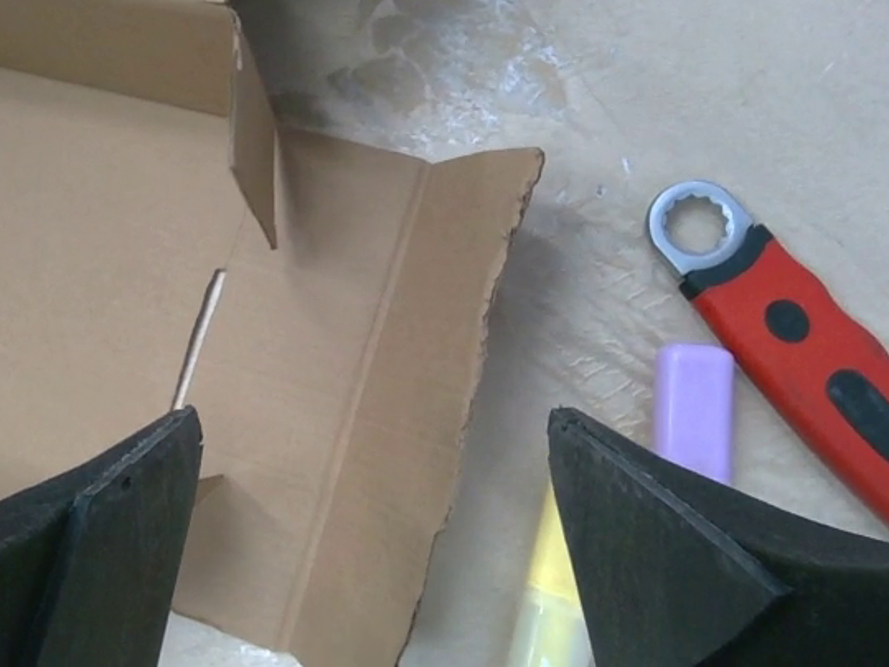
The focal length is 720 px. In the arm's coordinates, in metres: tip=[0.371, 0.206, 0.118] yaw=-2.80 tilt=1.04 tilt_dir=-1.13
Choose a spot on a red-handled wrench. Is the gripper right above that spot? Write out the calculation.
Red-handled wrench: pixel (825, 373)
Where the gripper would land: (420, 420)
Error right in the picture: about 0.125 m
Error up in the picture: about 0.013 m
Picture right, in the arm's axes = (cos(yaw), sin(yaw)) = (cos(-2.80), sin(-2.80)) = (-0.942, -0.335)
Picture up, in the arm's axes = (-sin(yaw), cos(yaw)) = (0.335, -0.942)
Move = error right * picture right + error up * picture up = 0.125 * (-0.942, -0.335) + 0.013 * (0.335, -0.942) = (-0.113, -0.054) m
Target = tip + move = (0.371, 0.206) + (-0.113, -0.054) = (0.258, 0.152) m
Distance to move = sqrt((-0.113)^2 + (-0.054)^2) = 0.125 m
Lined up (within 0.02 m)? 0.125 >= 0.02, so no
